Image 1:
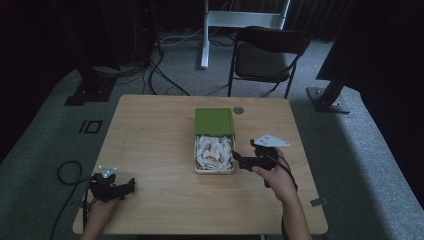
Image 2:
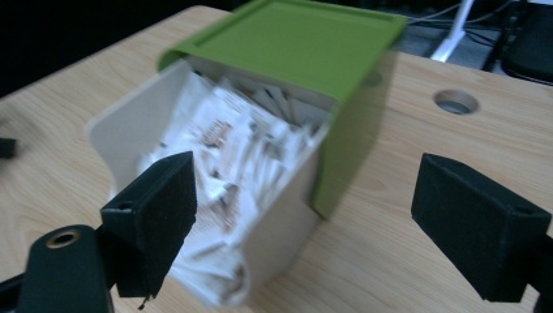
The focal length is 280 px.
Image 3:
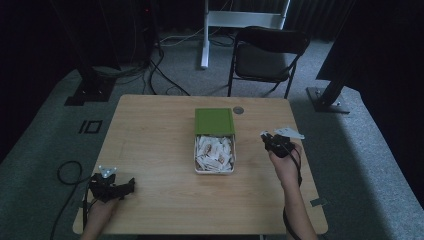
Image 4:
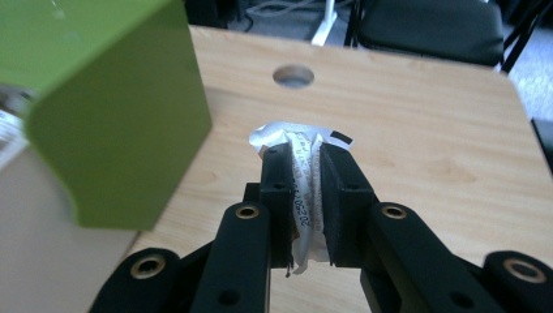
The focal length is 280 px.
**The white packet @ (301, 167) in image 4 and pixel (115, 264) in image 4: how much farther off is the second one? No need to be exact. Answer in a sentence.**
The front-to-back separation from the white packet @ (301, 167) in image 4 back to pixel (115, 264) in image 4 is 9 centimetres.

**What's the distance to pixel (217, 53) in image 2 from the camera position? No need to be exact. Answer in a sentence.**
The estimated depth of pixel (217, 53) in image 2 from the camera is 20 centimetres.

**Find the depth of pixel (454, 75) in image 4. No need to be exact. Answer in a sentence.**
The depth of pixel (454, 75) in image 4 is 34 centimetres.

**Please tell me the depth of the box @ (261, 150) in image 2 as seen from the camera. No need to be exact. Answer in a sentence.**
The distance between the lens and the box @ (261, 150) in image 2 is 19 centimetres.

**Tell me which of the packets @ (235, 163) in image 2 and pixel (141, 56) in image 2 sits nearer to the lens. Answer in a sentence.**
Of the two, the packets @ (235, 163) in image 2 and pixel (141, 56) in image 2, the one nearest the camera is the packets @ (235, 163) in image 2.

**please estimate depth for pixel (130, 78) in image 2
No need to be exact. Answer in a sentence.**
Pixel (130, 78) in image 2 has a depth from the camera of 44 centimetres.

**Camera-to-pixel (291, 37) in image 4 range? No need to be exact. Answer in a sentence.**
Measured from the camera, pixel (291, 37) in image 4 is 161 centimetres away.

